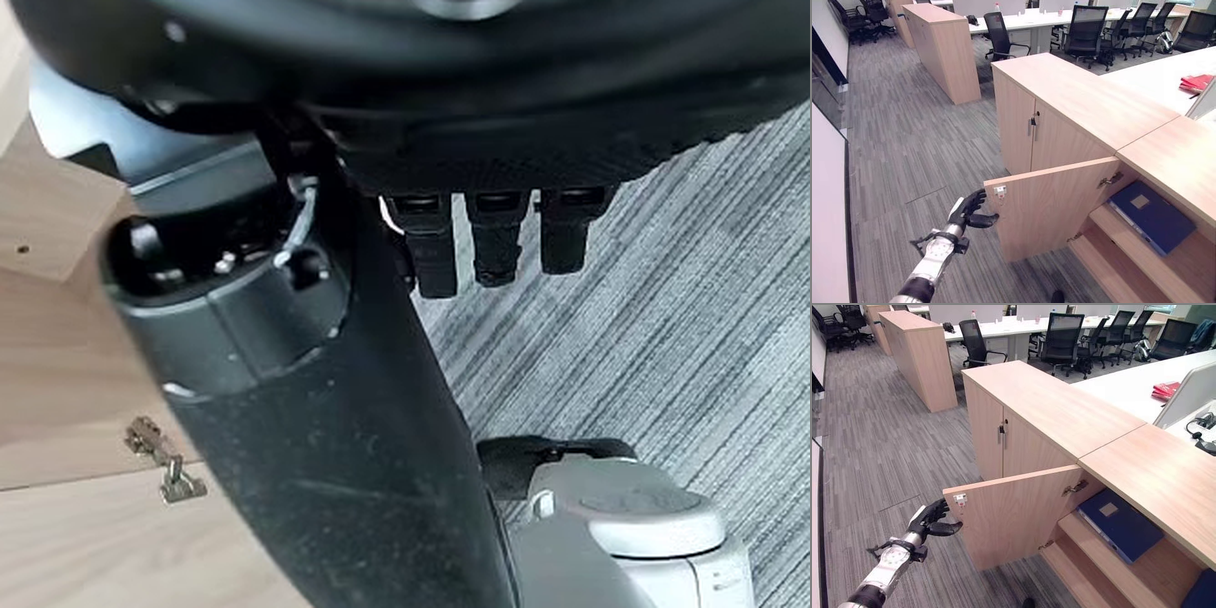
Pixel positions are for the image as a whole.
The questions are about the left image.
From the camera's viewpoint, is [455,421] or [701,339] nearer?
[455,421]

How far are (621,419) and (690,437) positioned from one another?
67 millimetres

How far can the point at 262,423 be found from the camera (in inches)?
2.57

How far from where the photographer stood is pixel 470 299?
621 millimetres

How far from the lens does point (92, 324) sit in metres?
0.604

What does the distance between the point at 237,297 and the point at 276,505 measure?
0.030 m

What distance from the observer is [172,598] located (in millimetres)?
455

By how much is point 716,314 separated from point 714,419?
0.347 ft

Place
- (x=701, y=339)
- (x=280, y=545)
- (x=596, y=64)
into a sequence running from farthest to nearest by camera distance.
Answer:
(x=701, y=339), (x=280, y=545), (x=596, y=64)

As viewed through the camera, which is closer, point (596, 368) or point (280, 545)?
point (280, 545)

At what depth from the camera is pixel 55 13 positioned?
0.048m

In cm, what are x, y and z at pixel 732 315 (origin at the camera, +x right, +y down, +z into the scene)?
(32.8, 1.2, 53.4)

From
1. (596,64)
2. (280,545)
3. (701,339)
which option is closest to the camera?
(596,64)

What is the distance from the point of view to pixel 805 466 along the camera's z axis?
499 mm

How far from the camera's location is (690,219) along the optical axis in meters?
0.560

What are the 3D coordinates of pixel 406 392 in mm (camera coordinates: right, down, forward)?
(0, 11, 71)

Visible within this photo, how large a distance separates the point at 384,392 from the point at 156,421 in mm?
571

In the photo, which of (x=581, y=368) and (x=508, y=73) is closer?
(x=508, y=73)

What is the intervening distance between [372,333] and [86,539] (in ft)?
1.546

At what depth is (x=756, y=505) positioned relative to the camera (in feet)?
1.664

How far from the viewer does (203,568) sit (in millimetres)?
498

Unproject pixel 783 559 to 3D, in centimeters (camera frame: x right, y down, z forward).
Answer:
(36.2, 24.4, 49.5)
